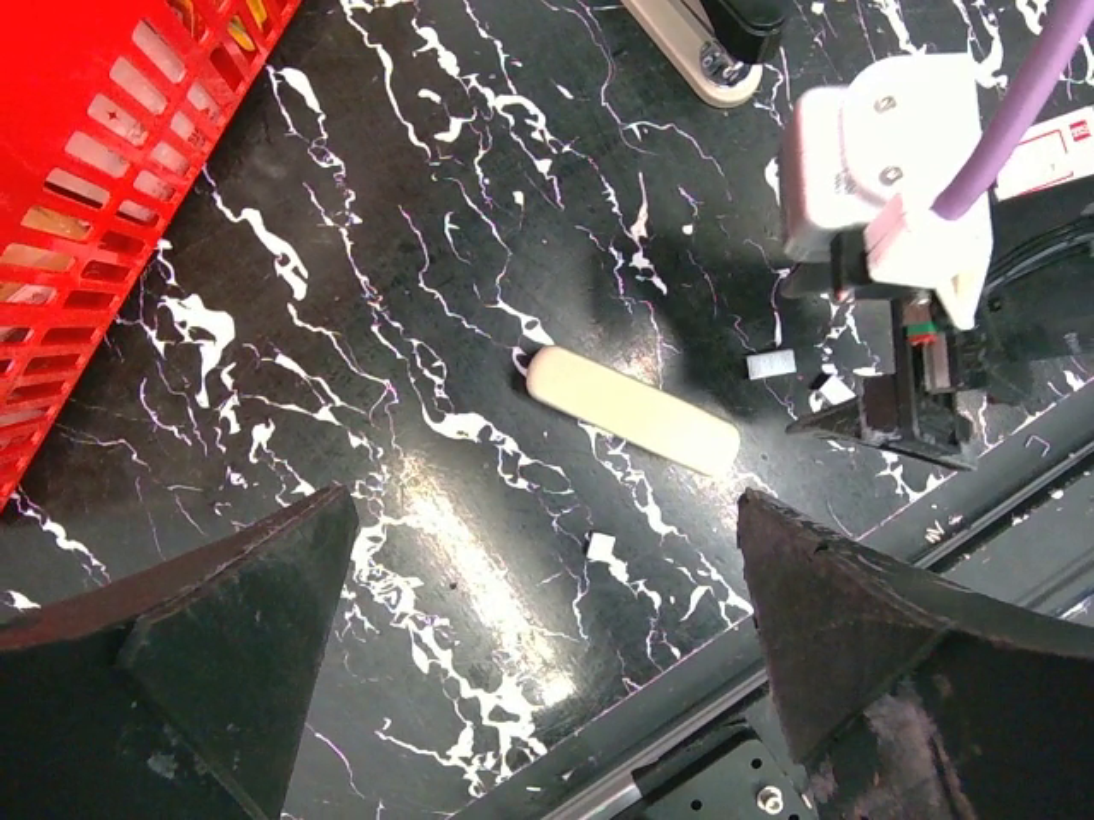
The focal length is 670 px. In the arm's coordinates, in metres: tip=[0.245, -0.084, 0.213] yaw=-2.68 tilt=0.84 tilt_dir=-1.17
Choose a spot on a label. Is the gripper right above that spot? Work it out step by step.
Label: at (1053, 154)
Where the gripper would land: (516, 441)
Error right in the picture ≈ 0.285 m
Error up in the picture ≈ 0.159 m
Picture right, in the arm's axes = (cos(yaw), sin(yaw)) = (cos(-2.68), sin(-2.68)) = (-0.895, -0.445)
Picture up, in the arm's axes = (-sin(yaw), cos(yaw)) = (0.445, -0.895)
Move = error right · picture right + error up · picture up = 0.285 · (-0.895, -0.445) + 0.159 · (0.445, -0.895) = (-0.184, -0.269) m
New position = tip + move = (0.245, -0.084) + (-0.184, -0.269) = (0.061, -0.353) m
Length of the move = √((-0.184)² + (-0.269)²) = 0.326 m
Lined up (within 0.02 m)? 0.326 ≥ 0.02, so no
